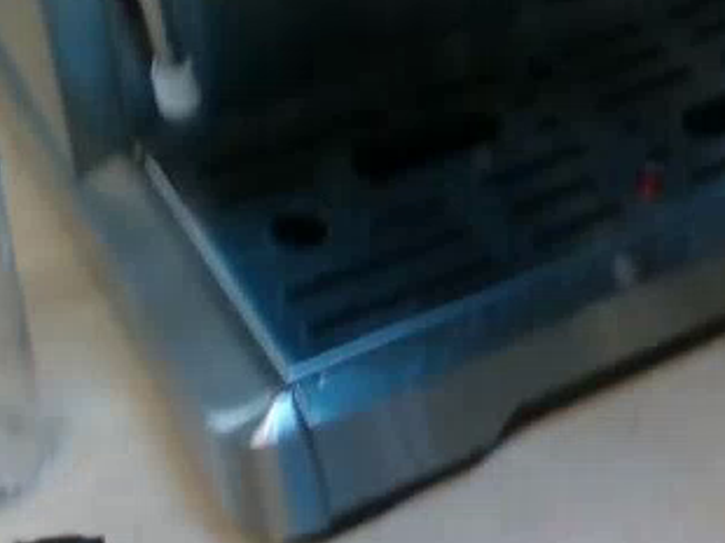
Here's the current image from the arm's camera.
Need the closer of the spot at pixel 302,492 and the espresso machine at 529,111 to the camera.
spot at pixel 302,492
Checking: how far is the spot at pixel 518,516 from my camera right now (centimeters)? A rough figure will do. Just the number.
44
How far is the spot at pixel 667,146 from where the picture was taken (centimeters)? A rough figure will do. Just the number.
47
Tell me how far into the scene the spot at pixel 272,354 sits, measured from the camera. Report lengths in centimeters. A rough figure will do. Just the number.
41
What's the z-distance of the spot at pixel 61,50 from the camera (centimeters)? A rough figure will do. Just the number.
45
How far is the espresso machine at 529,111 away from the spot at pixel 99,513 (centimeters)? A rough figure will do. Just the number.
19
